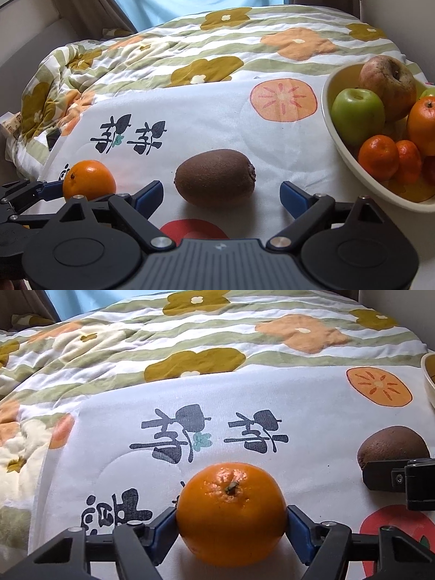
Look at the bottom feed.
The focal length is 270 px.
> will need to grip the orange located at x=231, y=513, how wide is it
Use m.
Roughly 0.055 m.
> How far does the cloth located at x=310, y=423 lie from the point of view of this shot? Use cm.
The camera is 23.9 cm from the cloth located at x=310, y=423.
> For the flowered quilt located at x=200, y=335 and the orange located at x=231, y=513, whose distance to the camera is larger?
That's the flowered quilt.
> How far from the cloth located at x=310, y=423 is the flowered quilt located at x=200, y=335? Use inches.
The distance is about 25.1 in.
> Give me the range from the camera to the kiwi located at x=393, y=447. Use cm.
17.5 cm or so.
